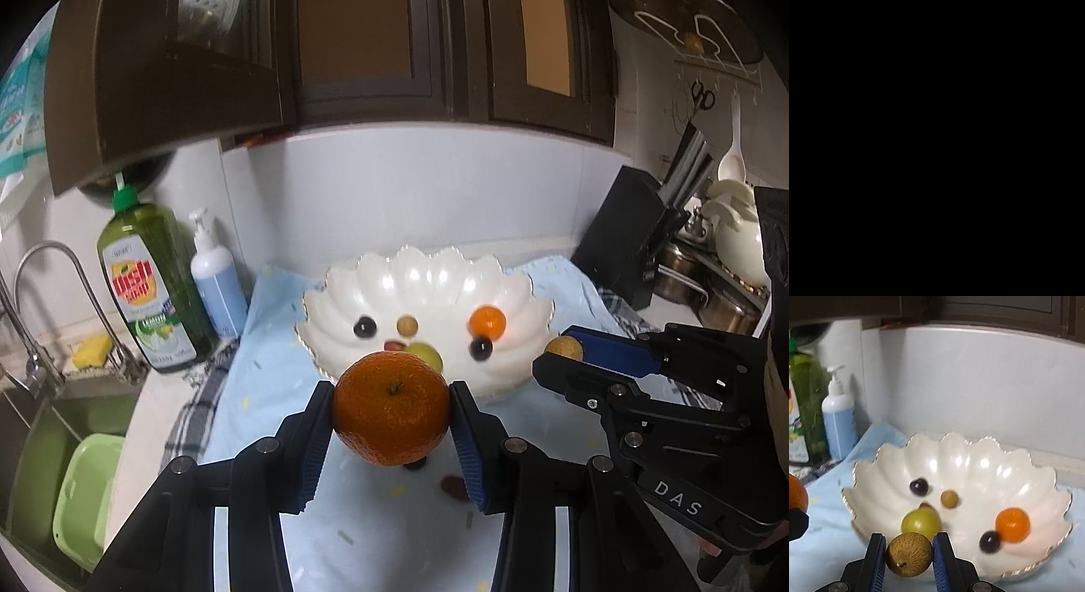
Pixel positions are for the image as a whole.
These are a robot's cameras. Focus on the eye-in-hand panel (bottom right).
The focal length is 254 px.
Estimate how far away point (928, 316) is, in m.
0.421
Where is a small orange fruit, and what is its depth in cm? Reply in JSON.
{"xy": [1013, 523], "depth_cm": 27.8}
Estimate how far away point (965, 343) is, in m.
0.352
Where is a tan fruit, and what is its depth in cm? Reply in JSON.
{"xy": [949, 498], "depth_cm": 34.6}
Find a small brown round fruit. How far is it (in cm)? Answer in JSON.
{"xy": [909, 553], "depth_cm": 10.9}
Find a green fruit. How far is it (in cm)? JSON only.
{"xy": [921, 521], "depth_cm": 27.3}
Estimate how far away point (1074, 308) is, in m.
0.303
